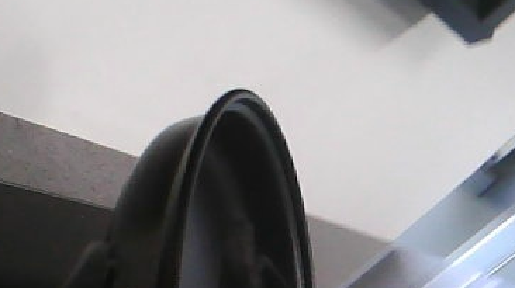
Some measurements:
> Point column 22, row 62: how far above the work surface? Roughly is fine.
2 in
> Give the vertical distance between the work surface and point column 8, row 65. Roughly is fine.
2 in
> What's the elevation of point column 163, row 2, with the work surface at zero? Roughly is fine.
7 in
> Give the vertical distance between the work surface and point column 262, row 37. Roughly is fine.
7 in
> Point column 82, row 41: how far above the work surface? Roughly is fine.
4 in
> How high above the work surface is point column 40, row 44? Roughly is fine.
3 in
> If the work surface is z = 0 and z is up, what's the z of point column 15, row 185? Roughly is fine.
0 in
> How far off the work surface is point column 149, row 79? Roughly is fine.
4 in
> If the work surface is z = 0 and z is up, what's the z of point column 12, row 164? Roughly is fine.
0 in
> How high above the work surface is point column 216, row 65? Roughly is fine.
5 in
